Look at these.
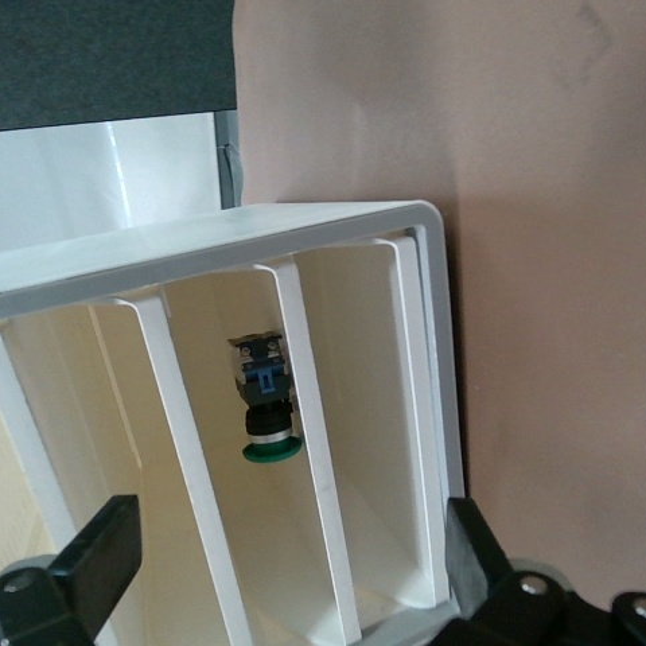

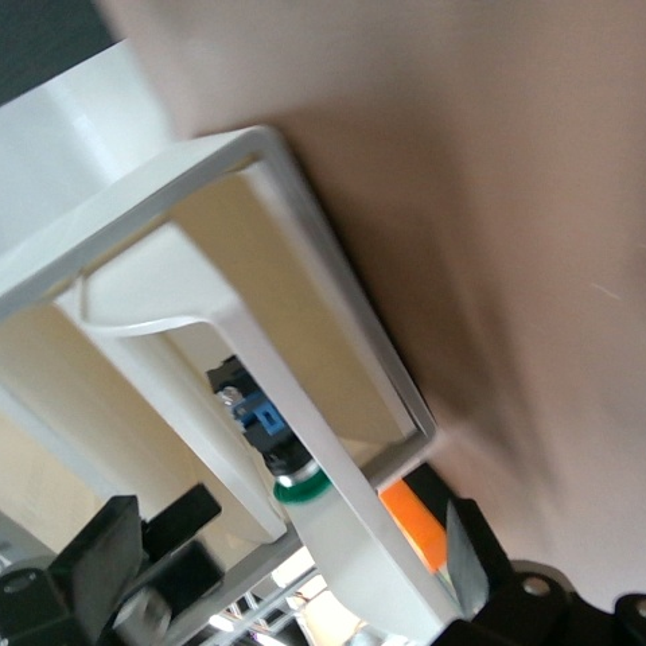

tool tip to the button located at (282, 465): 179 mm.
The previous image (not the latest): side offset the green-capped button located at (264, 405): 28 mm left.
